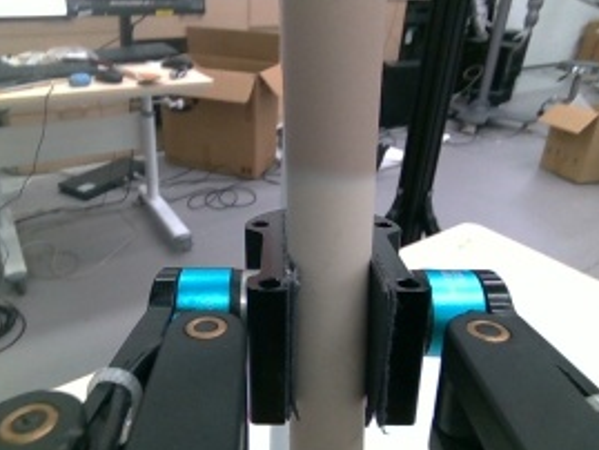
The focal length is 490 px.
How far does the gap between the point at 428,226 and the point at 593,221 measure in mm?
1152

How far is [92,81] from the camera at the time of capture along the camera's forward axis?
1.418m

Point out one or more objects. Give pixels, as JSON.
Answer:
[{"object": "wooden spatula", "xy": [330, 186]}]

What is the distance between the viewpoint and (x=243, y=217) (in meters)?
2.094

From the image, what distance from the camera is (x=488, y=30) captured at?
3583 millimetres

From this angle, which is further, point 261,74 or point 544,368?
point 261,74

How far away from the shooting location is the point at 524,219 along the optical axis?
7.487ft

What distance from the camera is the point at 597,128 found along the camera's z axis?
8.306 feet

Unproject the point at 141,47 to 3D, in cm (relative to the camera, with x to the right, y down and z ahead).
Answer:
(-60.5, -67.5, 181.3)

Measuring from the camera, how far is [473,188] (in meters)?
2.562

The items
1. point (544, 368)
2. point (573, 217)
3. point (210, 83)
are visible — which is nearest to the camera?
point (544, 368)

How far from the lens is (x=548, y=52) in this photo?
4.345 meters

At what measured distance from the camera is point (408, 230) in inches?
63.82

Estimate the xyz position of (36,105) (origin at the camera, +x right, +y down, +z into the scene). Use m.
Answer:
(-0.719, -0.326, 1.280)

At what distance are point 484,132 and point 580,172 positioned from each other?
899mm

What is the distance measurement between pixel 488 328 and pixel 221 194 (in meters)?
2.240

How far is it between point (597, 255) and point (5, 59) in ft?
7.662

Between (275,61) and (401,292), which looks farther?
(275,61)
